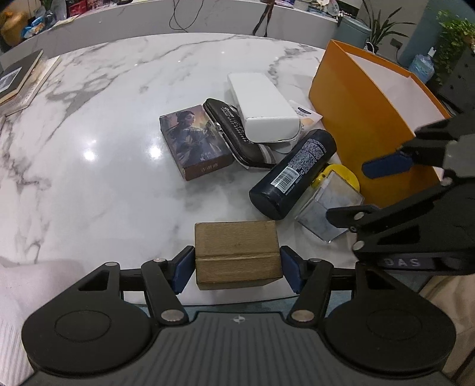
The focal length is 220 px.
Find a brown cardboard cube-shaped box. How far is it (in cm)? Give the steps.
Pixel: (236, 255)
Opposite edges: (195, 256), (279, 252)
Size in pixels = sqrt((279 - 195)^2 + (256 - 252)^2) = 84 px
Actual size: about 5.2 cm
Distance = focal length * actual size / size in pixels = 220 * 5.2 / 84 = 13.6 cm
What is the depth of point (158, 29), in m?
1.213
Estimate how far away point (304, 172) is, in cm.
22.0
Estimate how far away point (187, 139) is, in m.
0.229
